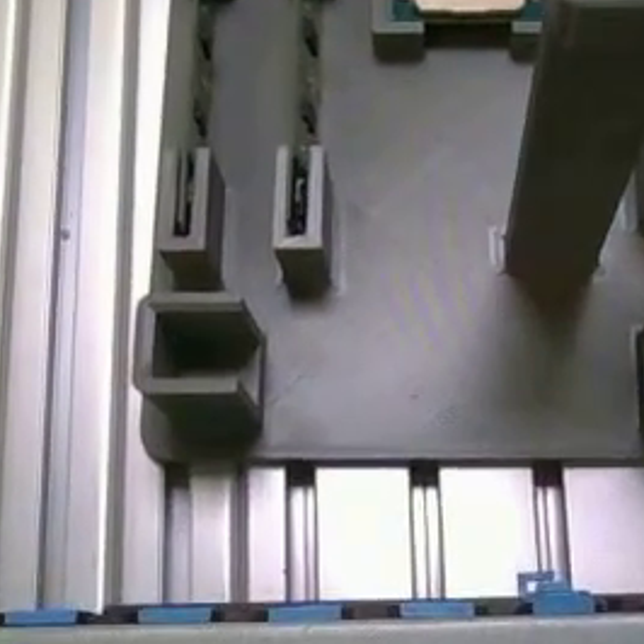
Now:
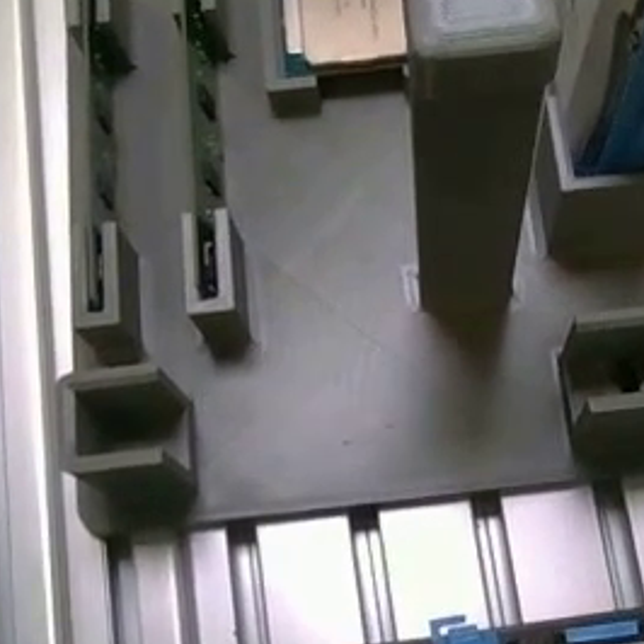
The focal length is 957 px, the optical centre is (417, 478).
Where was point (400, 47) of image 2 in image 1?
[512, 2]
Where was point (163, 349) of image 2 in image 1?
[240, 283]
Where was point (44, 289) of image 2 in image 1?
[127, 209]
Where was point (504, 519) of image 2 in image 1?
[564, 490]
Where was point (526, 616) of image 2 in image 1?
[577, 588]
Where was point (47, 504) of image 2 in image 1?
[109, 425]
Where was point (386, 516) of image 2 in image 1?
[446, 474]
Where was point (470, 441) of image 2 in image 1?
[540, 408]
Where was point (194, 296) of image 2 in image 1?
[282, 231]
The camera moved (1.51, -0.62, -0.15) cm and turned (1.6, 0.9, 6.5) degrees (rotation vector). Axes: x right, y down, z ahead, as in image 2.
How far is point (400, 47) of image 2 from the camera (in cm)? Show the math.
In image 1: (512, 2)
Lens distortion: small
With the camera's turn undone = (512, 2) rotated by (-1.6, -0.9, -6.5) degrees = (444, 29)
Shift in x = 444 − 400 = 44 px
Pixels from centre = 444 − 417 = 27 px
Depth = (focal length × move right − pixels from centre × move ahead) ÷ shift = (957 × 1.51 − 27 × (-0.15)) ÷ 44 = (1445.07 − (-4.05)) ÷ 44 = 1449.12 ÷ 44 = 32.9 cm
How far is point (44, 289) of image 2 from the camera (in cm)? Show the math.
In image 1: (127, 209)
Lens distortion: small
With the camera's turn undone = (127, 209) rotated by (-1.6, -0.9, -6.5) degrees = (86, 271)
Shift in x = 86 − 44 = 42 px
Pixels from centre = 86 − 417 = -331 px
Depth = (focal length × move right − pixels from centre × move ahead) ÷ shift = (957 × 1.51 − (-331) × (-0.15)) ÷ 42 = (1445.07 − 49.65) ÷ 42 = 1395.42 ÷ 42 = 33.2 cm
